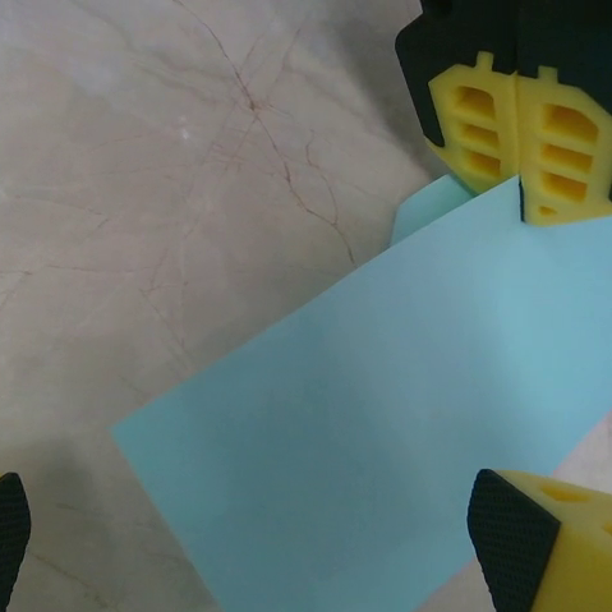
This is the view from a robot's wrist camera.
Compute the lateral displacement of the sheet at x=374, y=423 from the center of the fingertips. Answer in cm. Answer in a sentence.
To line the gripper up with the sheet at x=374, y=423, it needs to move 3.1 cm to the right.
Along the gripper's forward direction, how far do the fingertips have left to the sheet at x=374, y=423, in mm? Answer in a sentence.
Along the tool axis, the sheet at x=374, y=423 sits beyond the tool tip by 29 mm.
